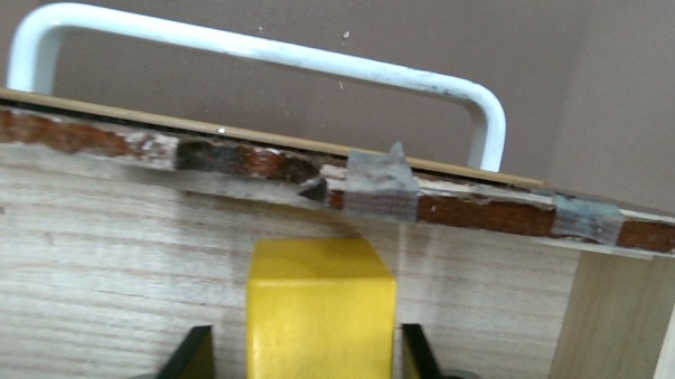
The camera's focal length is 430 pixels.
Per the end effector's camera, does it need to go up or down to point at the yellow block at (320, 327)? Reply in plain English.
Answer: Up, toward the yellow block at (320, 327).
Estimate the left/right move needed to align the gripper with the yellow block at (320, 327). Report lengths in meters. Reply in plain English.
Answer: That's 0.006 m to the right.
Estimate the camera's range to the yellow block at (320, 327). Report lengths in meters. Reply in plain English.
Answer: It's about 0.136 m away.
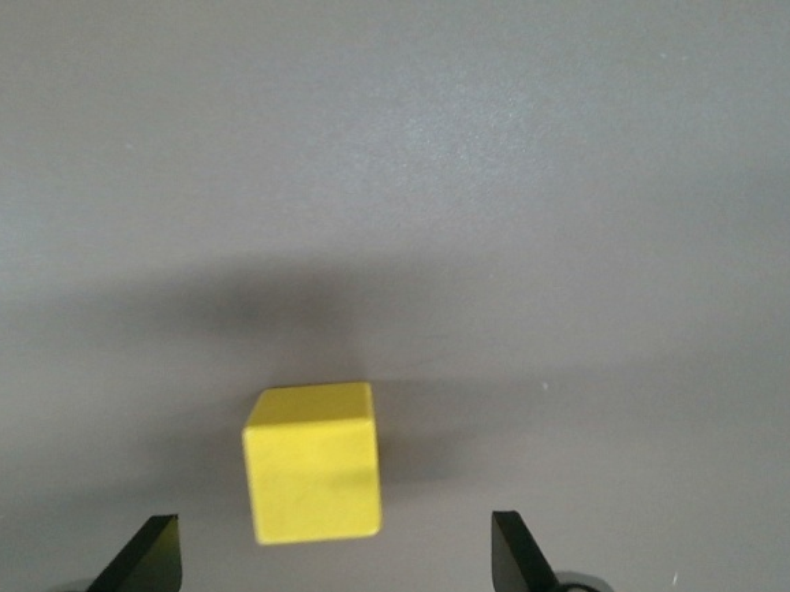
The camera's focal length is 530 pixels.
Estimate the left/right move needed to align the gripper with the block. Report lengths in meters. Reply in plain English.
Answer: That's 0.010 m to the left.
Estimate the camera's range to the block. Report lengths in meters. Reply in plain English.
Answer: It's about 0.201 m away.
